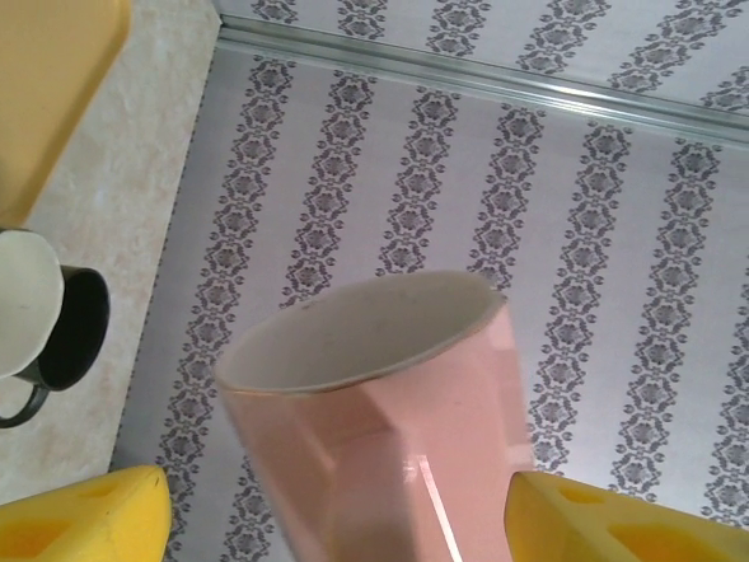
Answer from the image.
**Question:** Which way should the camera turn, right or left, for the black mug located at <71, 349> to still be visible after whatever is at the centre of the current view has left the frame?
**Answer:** left

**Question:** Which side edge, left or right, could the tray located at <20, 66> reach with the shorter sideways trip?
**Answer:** left

